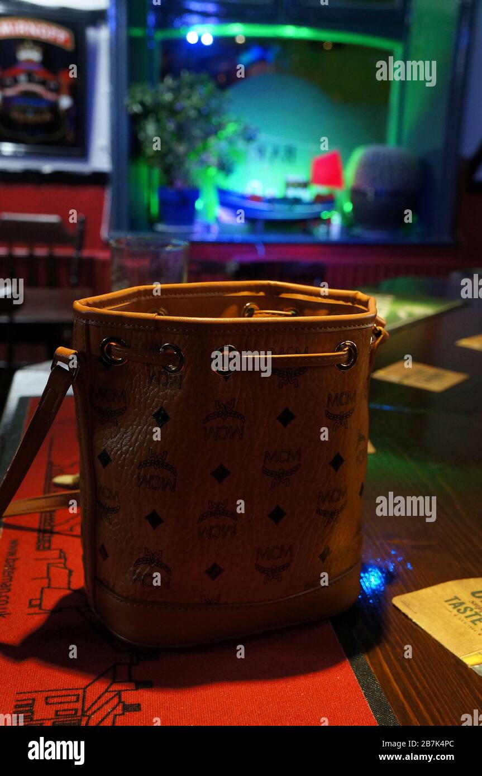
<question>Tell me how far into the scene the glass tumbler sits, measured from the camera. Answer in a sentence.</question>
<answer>The glass tumbler lies at roughly 1.21 m from the camera.</answer>
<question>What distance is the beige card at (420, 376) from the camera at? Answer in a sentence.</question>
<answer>The beige card at (420, 376) is at a depth of 1.27 m.</answer>
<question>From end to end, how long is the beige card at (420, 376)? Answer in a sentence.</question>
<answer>The length of the beige card at (420, 376) is about 0.11 m.</answer>
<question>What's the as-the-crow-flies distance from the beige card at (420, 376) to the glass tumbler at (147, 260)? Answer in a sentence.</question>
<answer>distance from the beige card at (420, 376) to the glass tumbler at (147, 260) is roughly 0.36 m</answer>
